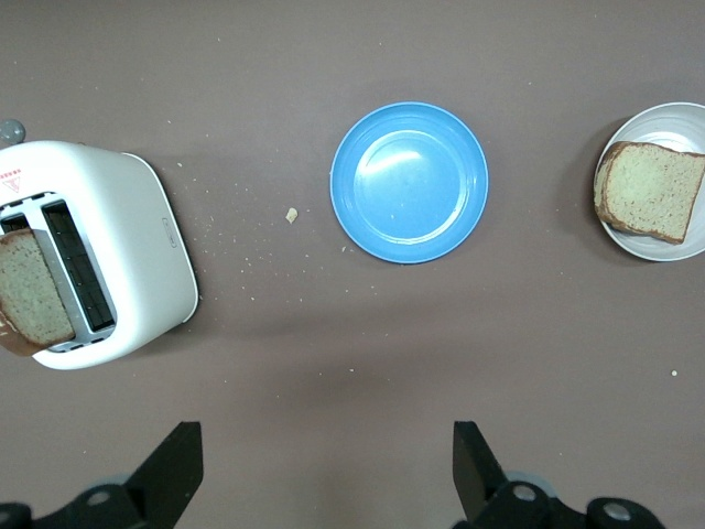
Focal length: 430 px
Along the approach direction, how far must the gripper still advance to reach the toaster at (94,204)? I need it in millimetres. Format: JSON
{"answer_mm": 246}
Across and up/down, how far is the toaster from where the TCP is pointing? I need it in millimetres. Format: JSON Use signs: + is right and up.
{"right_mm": -238, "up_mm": 103}
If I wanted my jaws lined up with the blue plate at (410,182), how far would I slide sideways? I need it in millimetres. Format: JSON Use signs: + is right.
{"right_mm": 79}
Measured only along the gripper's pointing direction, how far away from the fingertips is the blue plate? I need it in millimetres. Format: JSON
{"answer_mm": 395}
